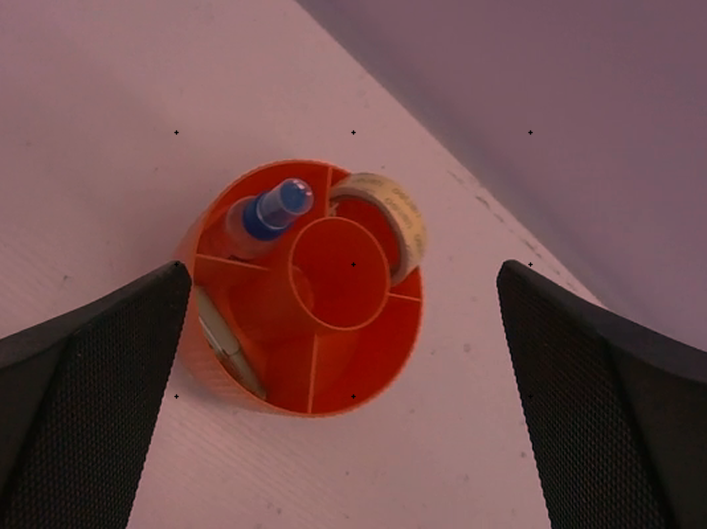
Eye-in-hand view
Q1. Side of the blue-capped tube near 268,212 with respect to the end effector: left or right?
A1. left

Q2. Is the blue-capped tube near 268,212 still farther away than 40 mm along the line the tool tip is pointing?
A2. yes

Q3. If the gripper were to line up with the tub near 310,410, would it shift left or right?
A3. left

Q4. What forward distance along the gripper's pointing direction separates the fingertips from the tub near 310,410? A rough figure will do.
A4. 23 mm

